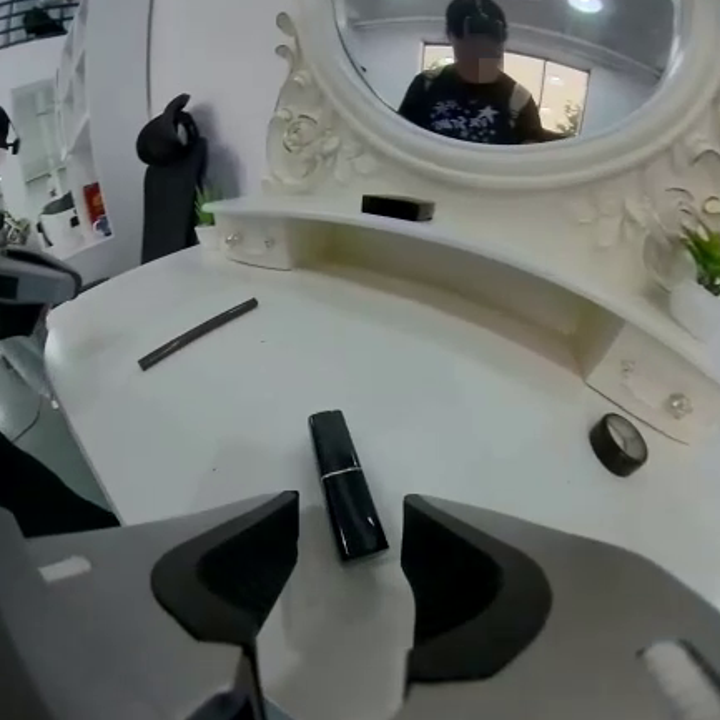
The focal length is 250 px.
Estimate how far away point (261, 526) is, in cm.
7.1
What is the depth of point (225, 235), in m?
0.340
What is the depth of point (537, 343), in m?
0.245
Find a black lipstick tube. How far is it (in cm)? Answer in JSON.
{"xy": [353, 514], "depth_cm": 10.0}
